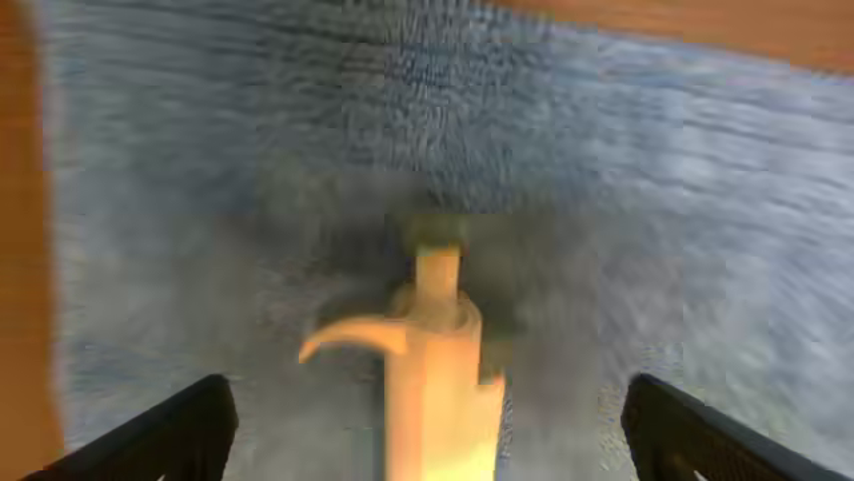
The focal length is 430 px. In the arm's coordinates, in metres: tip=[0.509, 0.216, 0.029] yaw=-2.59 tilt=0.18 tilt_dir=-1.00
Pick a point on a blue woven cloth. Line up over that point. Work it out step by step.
Blue woven cloth: pixel (256, 119)
Going straight down, the gripper lands at: (423, 362)
Gap right in the image ≈ -0.045 m
Gap up in the image ≈ 0.061 m
Image right, in the arm's axes = (cos(yaw), sin(yaw)) = (cos(-2.59), sin(-2.59)) = (-0.852, -0.524)
Image up, in the arm's axes = (-sin(yaw), cos(yaw)) = (0.524, -0.852)
Move = gap right × image right + gap up × image up = -0.045 × (-0.852, -0.524) + 0.061 × (0.524, -0.852) = (0.070, -0.028) m
Goal = tip + move = (0.509, 0.216) + (0.070, -0.028) = (0.579, 0.188) m
Length of the move = √(0.070² + (-0.028)²) = 0.075 m
Lined up before moving (within 0.02 m)? 0.075 ≥ 0.02, so no
